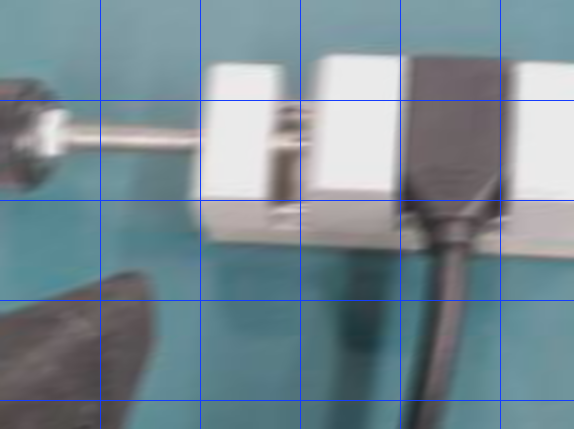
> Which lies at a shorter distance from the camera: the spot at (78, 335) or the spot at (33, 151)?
The spot at (78, 335) and the spot at (33, 151) differ in depth, and the closer of them is the spot at (78, 335).
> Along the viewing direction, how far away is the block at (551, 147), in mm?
The photo places the block at (551, 147) at a depth of 208 millimeters.
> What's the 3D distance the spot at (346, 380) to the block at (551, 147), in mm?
Measured in 3D, the distance from the spot at (346, 380) to the block at (551, 147) is 49 millimeters.
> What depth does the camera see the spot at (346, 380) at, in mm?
The camera sees the spot at (346, 380) at a depth of 219 millimeters.
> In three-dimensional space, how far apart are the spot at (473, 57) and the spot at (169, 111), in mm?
The distance separating the spot at (473, 57) and the spot at (169, 111) is roughly 56 millimeters.
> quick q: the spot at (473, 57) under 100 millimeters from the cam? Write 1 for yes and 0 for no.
0
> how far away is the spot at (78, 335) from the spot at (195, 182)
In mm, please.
The estimated distance from the spot at (78, 335) to the spot at (195, 182) is 79 millimeters.
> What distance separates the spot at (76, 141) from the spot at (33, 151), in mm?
A straight line from the spot at (76, 141) to the spot at (33, 151) would be 7 millimeters long.
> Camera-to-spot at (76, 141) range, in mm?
The spot at (76, 141) lies at roughly 223 millimeters from the camera.
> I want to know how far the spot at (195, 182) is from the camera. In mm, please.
The z-distance from the camera to the spot at (195, 182) is 214 millimeters.
